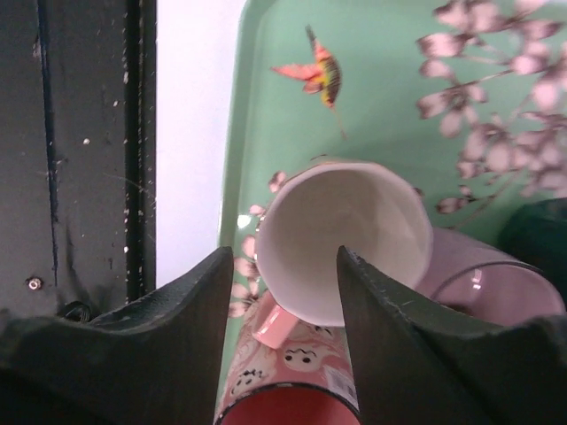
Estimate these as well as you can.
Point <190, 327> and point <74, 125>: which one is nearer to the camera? point <190, 327>
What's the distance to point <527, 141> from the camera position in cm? 26.3 cm
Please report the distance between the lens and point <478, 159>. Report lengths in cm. 26.6 cm
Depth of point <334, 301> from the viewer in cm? 18.6 cm
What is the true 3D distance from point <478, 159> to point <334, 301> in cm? 17.2 cm
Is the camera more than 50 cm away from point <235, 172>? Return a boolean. false
